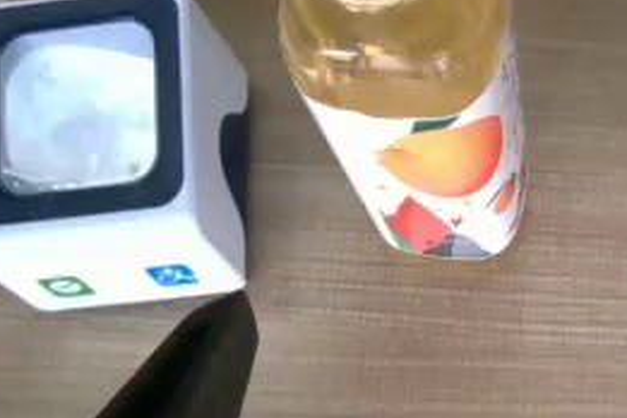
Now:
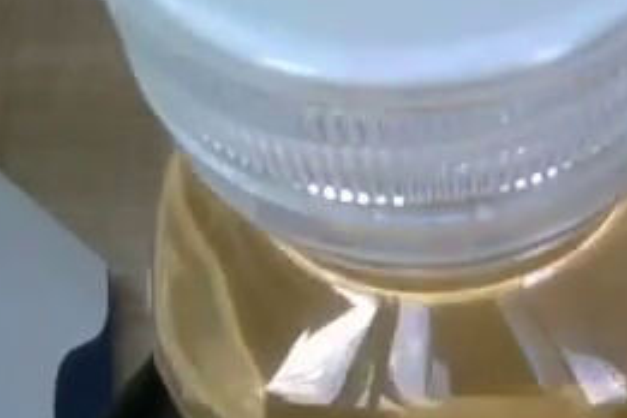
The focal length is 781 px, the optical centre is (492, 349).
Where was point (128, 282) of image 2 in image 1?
[260, 87]
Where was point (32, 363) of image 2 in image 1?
[209, 113]
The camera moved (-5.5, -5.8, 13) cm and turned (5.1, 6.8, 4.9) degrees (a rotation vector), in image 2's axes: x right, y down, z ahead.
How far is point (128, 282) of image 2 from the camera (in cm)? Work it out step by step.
In image 1: (260, 87)
Lens distortion: small
Without the rotation = (260, 87) rotated by (-5.1, -6.8, -4.9) degrees = (143, 177)
Parallax in y = 177 - 282 = -105 px
Pixels from centre = 177 - 349 = -172 px
Depth = (focal length × move down - pixels from centre × move ahead) / parallax = (781 × (-5.8) - (-172) × 13) / (-105) = (-4529.8 - (-2236)) / (-105) = -2293.8 / (-105) = 21.8 cm
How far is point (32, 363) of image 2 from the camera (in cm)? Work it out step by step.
In image 1: (209, 113)
Lens distortion: small
Without the rotation = (209, 113) rotated by (-5.1, -6.8, -4.9) degrees = (89, 206)
Parallax in y = 206 - 363 = -157 px
Pixels from centre = 206 - 349 = -143 px
Depth = (focal length × move down - pixels from centre × move ahead) / parallax = (781 × (-5.8) - (-143) × 13) / (-157) = (-4529.8 - (-1859)) / (-157) = -2670.8 / (-157) = 17.0 cm
